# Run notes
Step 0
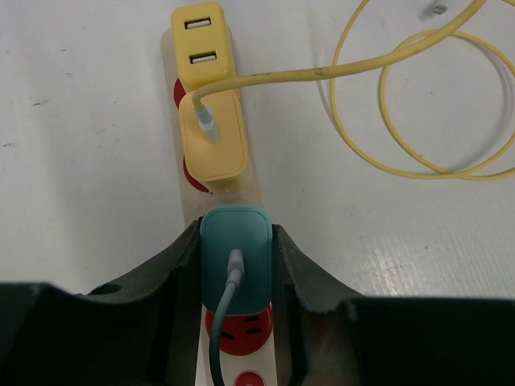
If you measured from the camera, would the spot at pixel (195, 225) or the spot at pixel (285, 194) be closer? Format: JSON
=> {"answer": "spot at pixel (195, 225)"}
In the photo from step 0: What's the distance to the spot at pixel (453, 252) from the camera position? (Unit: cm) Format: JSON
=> {"answer_cm": 21.0}
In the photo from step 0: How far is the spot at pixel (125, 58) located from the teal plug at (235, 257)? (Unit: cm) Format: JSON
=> {"answer_cm": 19.0}
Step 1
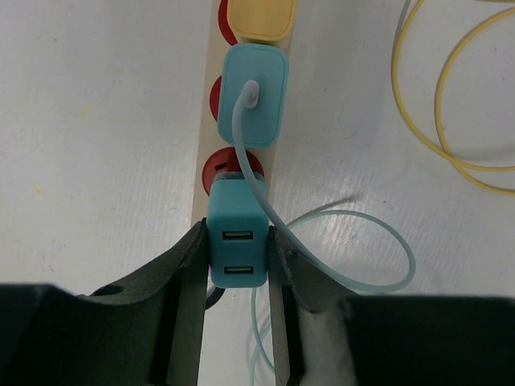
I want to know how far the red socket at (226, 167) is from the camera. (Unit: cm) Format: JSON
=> {"answer_cm": 17.6}
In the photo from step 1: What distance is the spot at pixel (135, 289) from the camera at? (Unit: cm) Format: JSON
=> {"answer_cm": 7.5}
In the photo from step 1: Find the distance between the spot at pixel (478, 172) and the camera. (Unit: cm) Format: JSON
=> {"answer_cm": 22.1}
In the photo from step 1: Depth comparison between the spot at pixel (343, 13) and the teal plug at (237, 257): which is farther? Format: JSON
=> {"answer": "spot at pixel (343, 13)"}
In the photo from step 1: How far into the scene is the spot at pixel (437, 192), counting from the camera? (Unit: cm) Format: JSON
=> {"answer_cm": 22.5}
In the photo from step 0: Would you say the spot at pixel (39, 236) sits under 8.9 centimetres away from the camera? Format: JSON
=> {"answer": false}
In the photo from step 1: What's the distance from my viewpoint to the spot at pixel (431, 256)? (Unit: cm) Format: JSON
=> {"answer_cm": 23.6}
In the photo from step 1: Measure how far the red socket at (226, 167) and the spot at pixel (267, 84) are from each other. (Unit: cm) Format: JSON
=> {"answer_cm": 5.4}
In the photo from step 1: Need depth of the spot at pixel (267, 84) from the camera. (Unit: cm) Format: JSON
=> {"answer_cm": 13.8}
